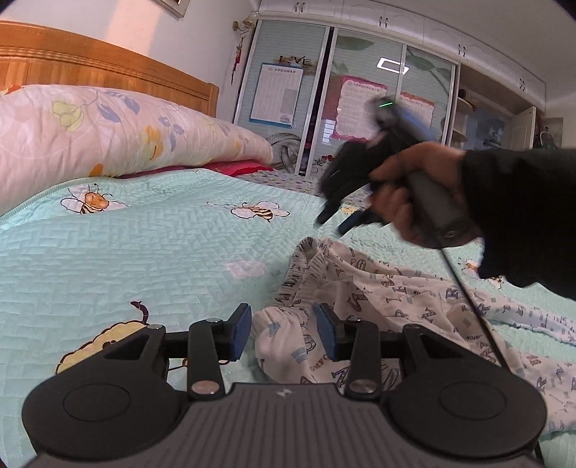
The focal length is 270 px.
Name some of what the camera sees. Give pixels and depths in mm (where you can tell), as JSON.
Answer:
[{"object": "white garment", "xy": [364, 288]}, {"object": "mint bee-print bedspread", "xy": [144, 252], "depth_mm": 306}, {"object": "thin cable", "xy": [476, 310]}, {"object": "floral quilt", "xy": [108, 126], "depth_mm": 424}, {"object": "wooden headboard", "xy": [90, 61], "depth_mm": 592}]

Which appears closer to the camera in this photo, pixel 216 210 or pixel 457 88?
pixel 216 210

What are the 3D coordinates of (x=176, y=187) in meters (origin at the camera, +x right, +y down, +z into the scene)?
(-0.285, -0.150, 0.658)

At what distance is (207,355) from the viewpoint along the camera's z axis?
7.4 cm

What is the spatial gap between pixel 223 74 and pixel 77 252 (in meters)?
2.199

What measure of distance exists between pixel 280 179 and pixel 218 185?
571 mm

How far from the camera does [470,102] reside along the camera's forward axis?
204.0 centimetres

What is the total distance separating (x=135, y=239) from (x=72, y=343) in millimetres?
209

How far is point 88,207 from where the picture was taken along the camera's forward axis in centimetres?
39.0

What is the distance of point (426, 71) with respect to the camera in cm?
192.7

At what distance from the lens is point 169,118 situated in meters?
0.630

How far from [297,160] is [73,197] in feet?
7.356

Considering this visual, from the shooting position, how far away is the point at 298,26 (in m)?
1.986

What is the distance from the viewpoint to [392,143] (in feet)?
0.768

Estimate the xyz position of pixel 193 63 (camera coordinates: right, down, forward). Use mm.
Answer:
(-620, -1234, 1440)

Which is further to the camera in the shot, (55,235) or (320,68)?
(320,68)

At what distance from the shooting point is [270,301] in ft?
0.899

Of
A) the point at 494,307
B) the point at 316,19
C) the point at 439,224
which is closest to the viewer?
the point at 439,224
